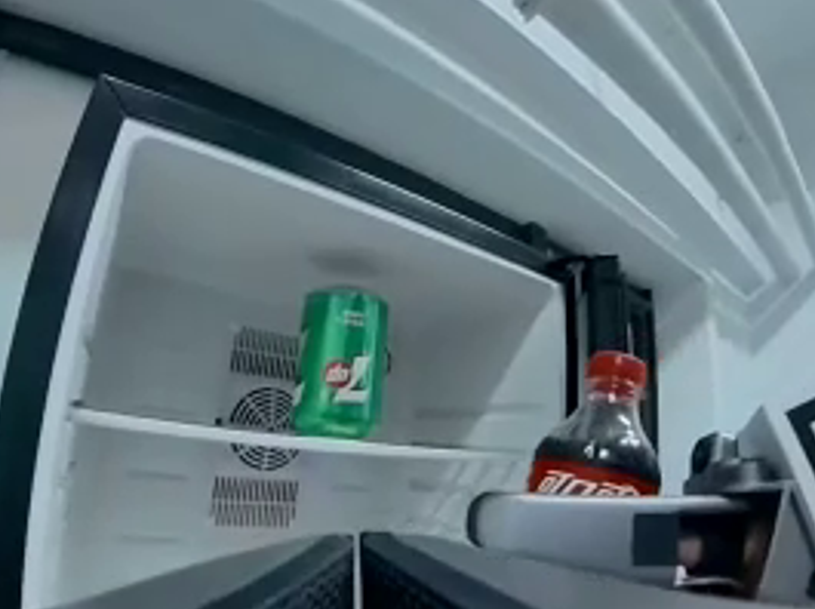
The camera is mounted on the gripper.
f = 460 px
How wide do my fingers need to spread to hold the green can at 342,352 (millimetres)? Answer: approx. 59 millimetres
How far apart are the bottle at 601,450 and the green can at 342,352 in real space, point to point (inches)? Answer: approx. 7.2 inches
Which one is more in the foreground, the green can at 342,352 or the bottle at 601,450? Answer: the bottle
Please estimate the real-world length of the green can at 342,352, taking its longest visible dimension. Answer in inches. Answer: approx. 4.1 inches
